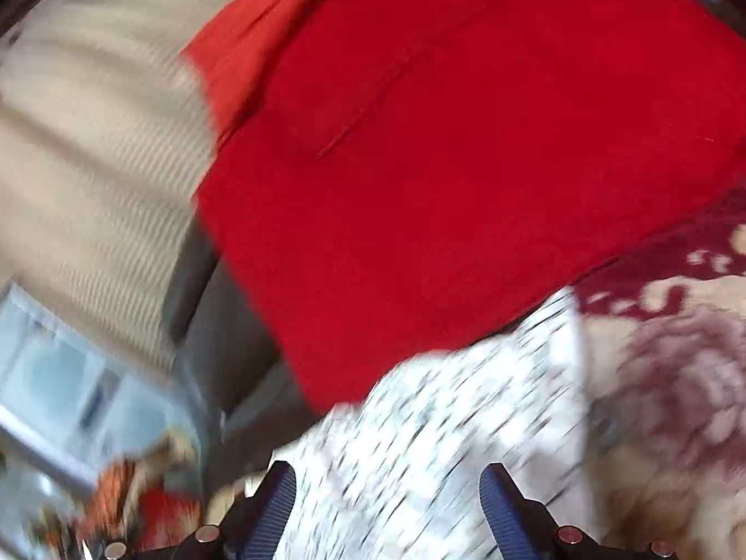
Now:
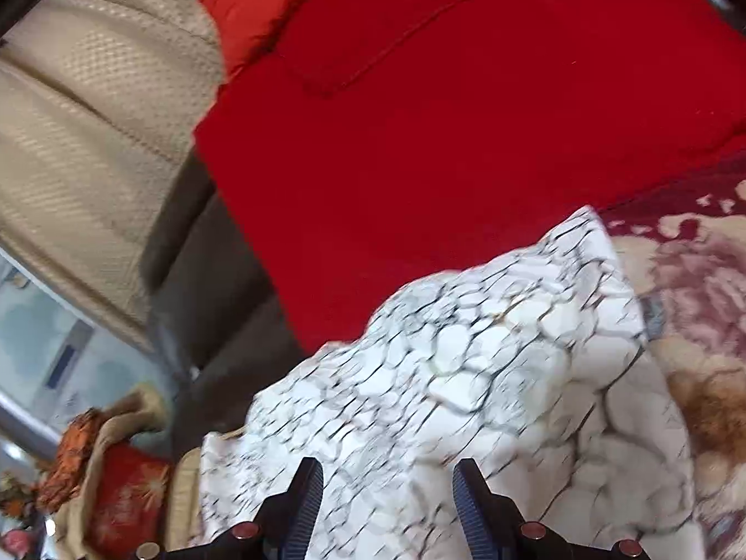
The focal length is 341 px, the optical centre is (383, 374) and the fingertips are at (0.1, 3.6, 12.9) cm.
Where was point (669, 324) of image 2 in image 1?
[624, 437]
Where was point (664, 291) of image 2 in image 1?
[629, 393]
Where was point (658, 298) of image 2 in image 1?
[620, 404]
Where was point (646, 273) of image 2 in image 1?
[617, 367]
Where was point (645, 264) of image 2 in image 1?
[618, 356]
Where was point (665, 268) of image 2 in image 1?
[638, 360]
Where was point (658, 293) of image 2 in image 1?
[622, 397]
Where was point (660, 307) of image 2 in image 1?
[618, 418]
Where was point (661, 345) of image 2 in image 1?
[611, 460]
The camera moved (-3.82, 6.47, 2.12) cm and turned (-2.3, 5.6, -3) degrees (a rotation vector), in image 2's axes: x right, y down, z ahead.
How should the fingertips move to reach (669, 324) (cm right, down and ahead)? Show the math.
Same point in image 1: (624, 437)
Lens distortion: too large to triangulate
Depth ≈ 16.2 cm
Right of the camera ≈ 18.7 cm
Down from the camera ≈ -3.2 cm
From the fingertips = (right, down, depth) - fingertips = (18.7, -3.2, 16.2) - (0.1, 3.6, 12.9) = (18.6, -6.8, 3.3) cm
Is that point where the fingertips would close? no
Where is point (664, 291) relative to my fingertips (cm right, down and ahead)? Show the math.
Same point in image 1: (629, 393)
Lens distortion: too large to triangulate
Depth ≈ 17.5 cm
Right of the camera ≈ 20.0 cm
Down from the camera ≈ -5.9 cm
From the fingertips = (right, down, depth) - fingertips = (20.0, -5.9, 17.5) - (0.1, 3.6, 12.9) = (19.9, -9.5, 4.6) cm
Is that point where the fingertips would close? no
